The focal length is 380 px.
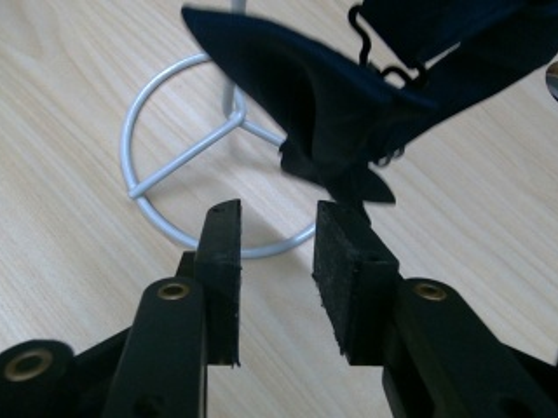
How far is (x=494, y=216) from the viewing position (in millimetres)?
242

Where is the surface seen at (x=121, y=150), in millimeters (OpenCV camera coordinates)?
(-90, -33, 208)

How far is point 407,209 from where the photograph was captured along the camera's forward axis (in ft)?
0.764

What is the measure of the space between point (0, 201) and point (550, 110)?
354mm

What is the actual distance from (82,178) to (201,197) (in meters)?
0.067

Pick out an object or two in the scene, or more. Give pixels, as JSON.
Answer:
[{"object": "small black hook", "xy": [367, 44]}]

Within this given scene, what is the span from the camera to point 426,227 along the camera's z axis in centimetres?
23.1

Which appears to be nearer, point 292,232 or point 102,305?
point 102,305

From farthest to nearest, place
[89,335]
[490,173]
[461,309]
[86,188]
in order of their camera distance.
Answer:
[490,173] → [86,188] → [89,335] → [461,309]

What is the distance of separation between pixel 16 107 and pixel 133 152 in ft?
0.246

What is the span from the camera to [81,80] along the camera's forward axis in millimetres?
221

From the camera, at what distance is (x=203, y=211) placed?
209 millimetres

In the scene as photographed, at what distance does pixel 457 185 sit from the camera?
24.5 centimetres

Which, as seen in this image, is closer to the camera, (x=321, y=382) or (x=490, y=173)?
(x=321, y=382)

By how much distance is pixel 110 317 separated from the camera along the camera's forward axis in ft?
0.596

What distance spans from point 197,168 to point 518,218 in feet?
0.649

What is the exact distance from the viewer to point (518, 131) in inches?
10.56

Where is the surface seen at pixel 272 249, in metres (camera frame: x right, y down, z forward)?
(-0.004, 0.022, 0.206)
